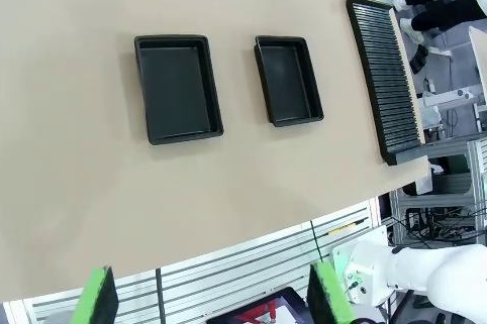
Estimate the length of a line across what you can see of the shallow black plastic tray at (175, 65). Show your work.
Real size ≈ 12.8 cm
Opposite edges: (143, 91), (213, 81)
Apparent size = √((213 - 143)² + (91 - 81)²) = 71 px
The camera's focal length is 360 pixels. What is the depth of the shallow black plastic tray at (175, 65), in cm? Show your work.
Distance = focal length · real size / apparent size = 360 · 12.8 / 71 = 64.9 cm
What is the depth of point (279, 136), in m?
0.738
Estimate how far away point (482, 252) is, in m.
0.692
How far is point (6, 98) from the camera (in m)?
0.509
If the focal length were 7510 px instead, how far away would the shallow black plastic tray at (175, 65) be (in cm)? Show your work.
Distance = focal length · real size / apparent size = 7510 · 12.8 / 71 = 1353.9 cm
